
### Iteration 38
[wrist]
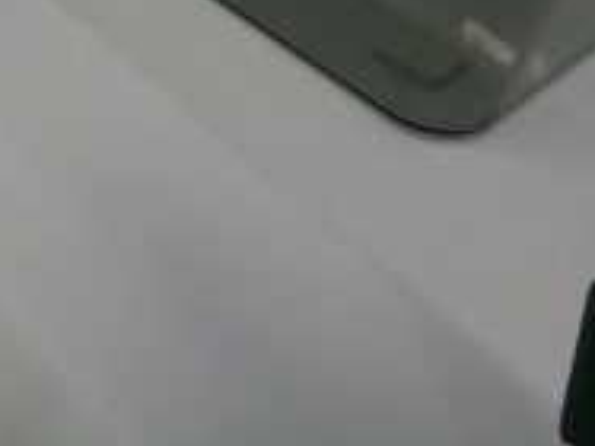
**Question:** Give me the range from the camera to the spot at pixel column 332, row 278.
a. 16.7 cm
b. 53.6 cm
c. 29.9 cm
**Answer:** a. 16.7 cm

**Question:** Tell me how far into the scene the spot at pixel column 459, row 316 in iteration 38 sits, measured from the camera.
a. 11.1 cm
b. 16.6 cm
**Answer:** b. 16.6 cm


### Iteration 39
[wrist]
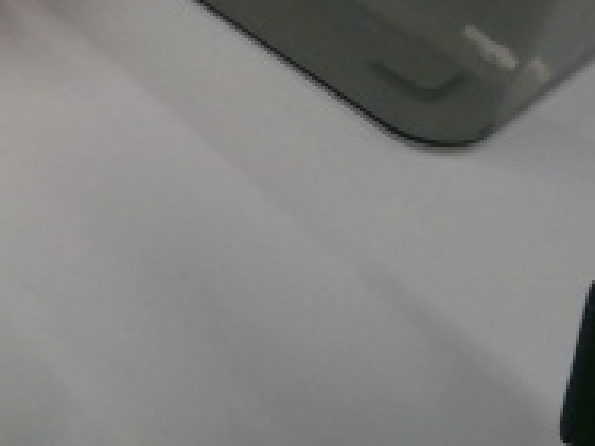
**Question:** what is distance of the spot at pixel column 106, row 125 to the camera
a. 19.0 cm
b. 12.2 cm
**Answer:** a. 19.0 cm

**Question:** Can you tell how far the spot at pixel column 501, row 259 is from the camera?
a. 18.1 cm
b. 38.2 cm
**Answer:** a. 18.1 cm


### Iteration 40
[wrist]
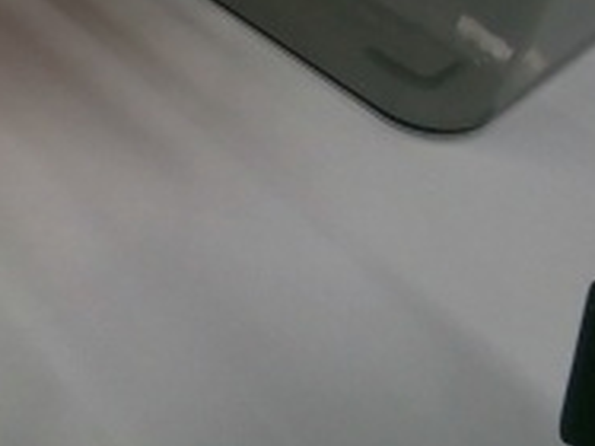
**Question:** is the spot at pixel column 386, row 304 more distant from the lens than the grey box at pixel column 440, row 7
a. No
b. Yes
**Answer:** a. No

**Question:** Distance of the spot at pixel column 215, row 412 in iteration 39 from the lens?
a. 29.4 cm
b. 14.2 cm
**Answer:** b. 14.2 cm

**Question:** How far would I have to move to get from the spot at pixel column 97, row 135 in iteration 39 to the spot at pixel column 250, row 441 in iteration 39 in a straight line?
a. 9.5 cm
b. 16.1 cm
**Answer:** a. 9.5 cm


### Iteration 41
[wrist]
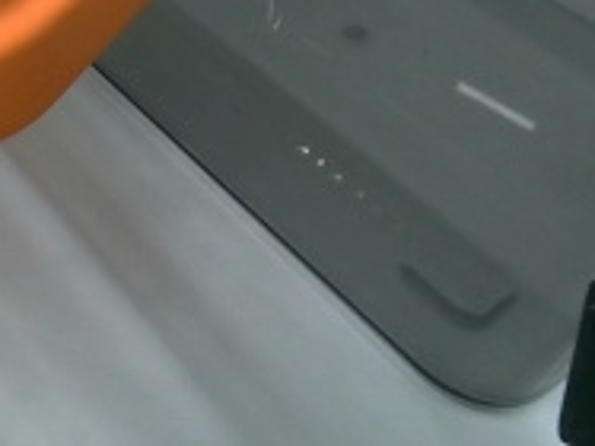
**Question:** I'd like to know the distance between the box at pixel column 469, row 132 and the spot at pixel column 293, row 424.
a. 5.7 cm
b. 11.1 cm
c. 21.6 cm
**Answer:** b. 11.1 cm

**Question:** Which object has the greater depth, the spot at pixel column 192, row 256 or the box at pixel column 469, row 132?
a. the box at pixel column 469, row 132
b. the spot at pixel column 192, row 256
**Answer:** a. the box at pixel column 469, row 132

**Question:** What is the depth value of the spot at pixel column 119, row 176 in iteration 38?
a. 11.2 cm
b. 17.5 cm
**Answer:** b. 17.5 cm

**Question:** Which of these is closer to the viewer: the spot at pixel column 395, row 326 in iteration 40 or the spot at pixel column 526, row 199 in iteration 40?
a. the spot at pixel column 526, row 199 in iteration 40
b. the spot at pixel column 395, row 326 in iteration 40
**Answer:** b. the spot at pixel column 395, row 326 in iteration 40

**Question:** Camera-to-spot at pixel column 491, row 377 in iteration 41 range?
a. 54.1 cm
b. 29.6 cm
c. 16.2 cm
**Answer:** c. 16.2 cm

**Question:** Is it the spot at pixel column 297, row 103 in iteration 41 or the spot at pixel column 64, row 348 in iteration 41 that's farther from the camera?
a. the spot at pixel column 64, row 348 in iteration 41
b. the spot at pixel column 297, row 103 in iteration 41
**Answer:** b. the spot at pixel column 297, row 103 in iteration 41

